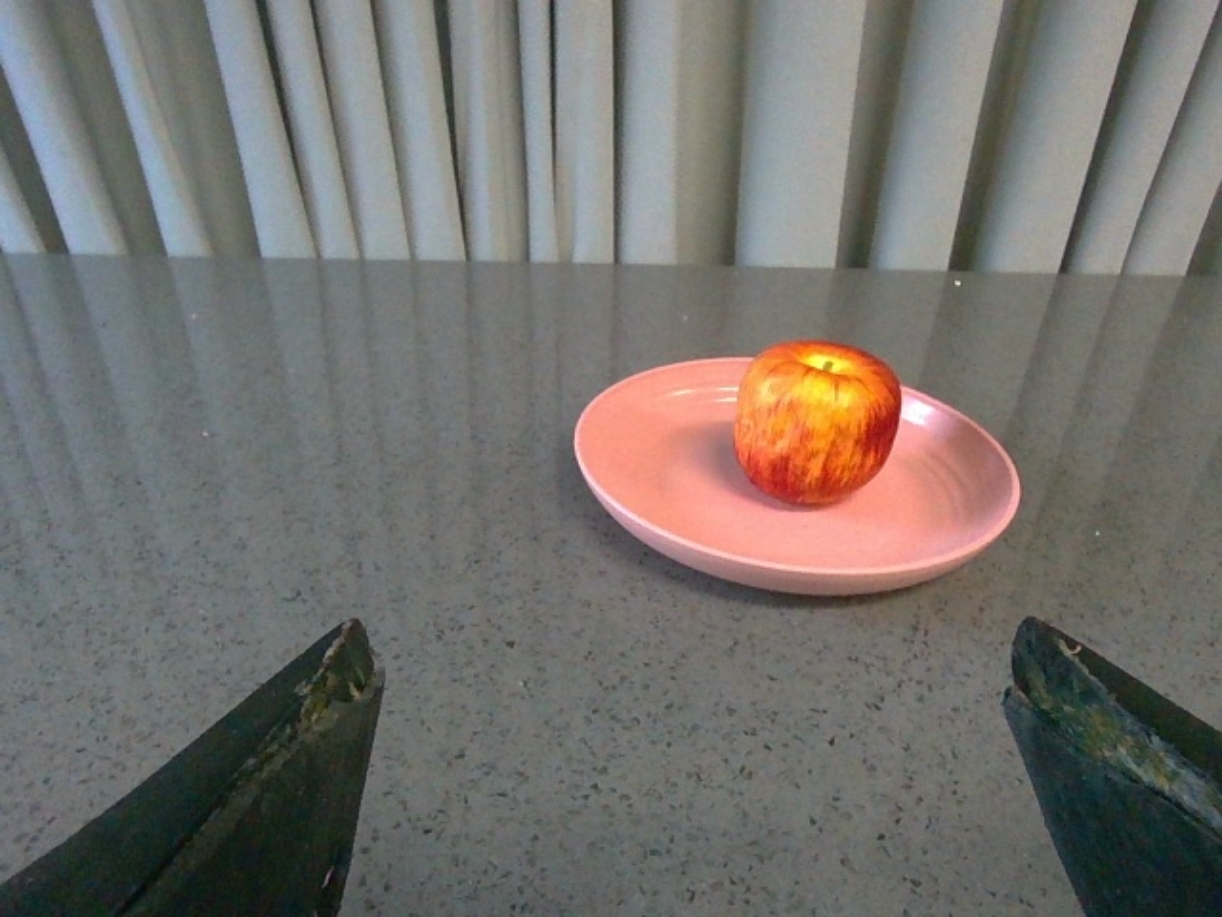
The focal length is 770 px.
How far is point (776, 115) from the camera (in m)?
0.656
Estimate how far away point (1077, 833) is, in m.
0.085
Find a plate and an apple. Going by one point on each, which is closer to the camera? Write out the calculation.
Plate: pixel (655, 438), depth ≈ 38.5 cm
Apple: pixel (816, 411), depth ≈ 30.0 cm
Compare the depths: 30.0 < 38.5
Closer to the camera: apple
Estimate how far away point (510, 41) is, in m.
0.623
